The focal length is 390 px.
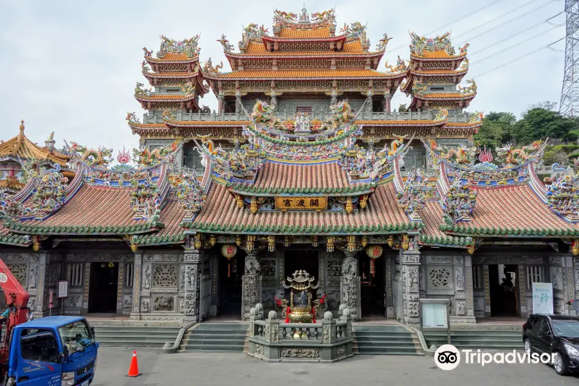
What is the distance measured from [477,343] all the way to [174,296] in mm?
10082

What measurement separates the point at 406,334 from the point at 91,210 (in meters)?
11.9

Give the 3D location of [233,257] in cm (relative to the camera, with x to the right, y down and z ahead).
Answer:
(-239, 278, 1692)

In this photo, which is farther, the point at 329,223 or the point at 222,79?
the point at 222,79

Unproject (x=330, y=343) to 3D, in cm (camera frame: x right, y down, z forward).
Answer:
(115, 415, 1087)

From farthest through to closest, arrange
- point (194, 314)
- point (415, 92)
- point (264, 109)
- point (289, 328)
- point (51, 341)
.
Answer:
point (415, 92), point (264, 109), point (194, 314), point (289, 328), point (51, 341)

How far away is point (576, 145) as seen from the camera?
43594mm

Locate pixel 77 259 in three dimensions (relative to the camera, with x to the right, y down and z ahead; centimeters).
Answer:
(-802, 252, 1488)

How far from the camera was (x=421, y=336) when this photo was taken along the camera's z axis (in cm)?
1215

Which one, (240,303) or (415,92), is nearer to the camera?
(240,303)

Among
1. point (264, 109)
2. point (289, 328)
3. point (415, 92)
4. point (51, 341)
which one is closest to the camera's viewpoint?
point (51, 341)

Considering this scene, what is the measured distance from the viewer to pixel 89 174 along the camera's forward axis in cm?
1611

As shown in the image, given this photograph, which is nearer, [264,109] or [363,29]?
[264,109]

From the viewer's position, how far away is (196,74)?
3306 centimetres

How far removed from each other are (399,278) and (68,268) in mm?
12295

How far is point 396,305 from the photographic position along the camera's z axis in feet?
46.6

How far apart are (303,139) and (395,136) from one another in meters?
13.7

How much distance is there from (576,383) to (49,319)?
11784mm

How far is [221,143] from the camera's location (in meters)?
32.0

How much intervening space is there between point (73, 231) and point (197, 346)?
570 cm

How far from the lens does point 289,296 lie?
48.5 feet

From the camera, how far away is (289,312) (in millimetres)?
11836

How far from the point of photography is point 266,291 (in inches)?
594
